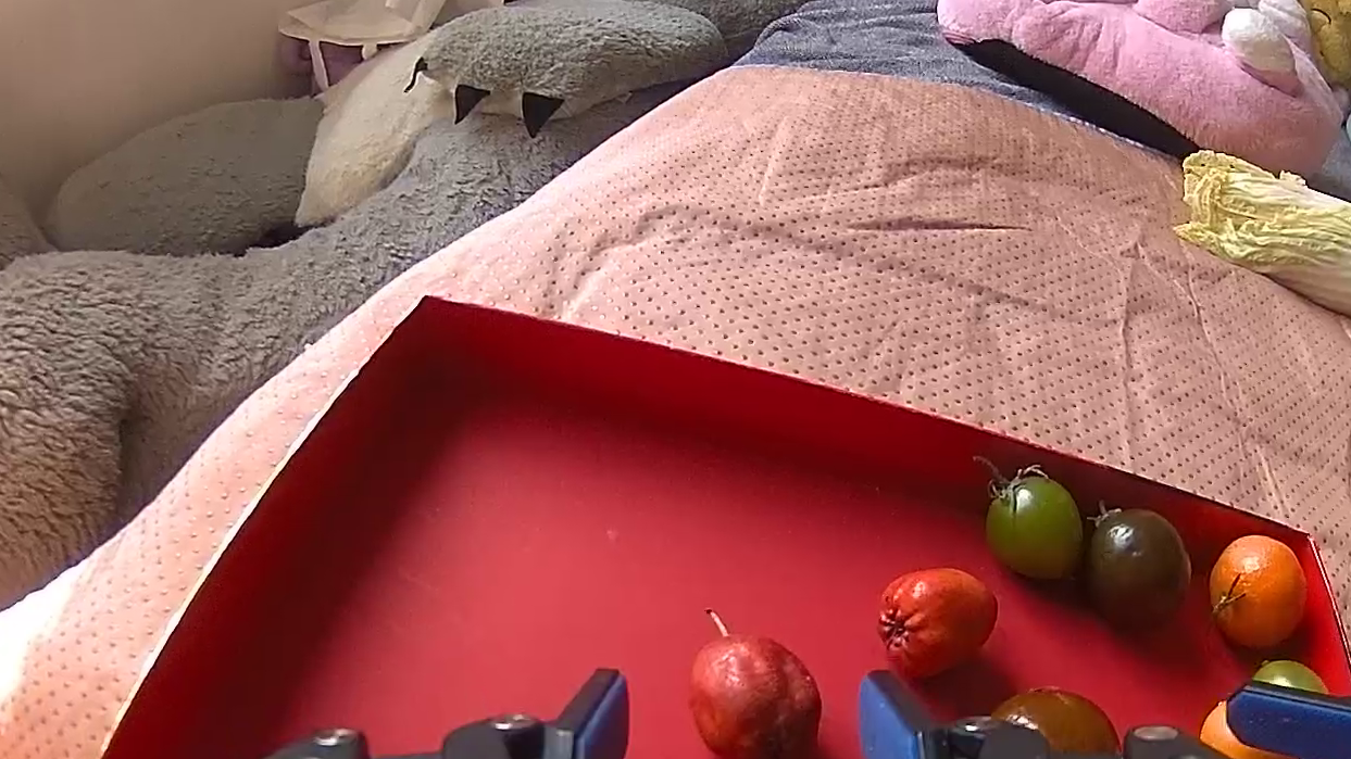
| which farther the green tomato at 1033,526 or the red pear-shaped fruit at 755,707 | The green tomato. |
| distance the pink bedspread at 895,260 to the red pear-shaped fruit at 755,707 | 26 cm. |
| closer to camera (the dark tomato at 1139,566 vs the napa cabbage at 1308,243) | The dark tomato. |
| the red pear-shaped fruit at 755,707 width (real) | 3 cm. |
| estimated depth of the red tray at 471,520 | 23 cm. |
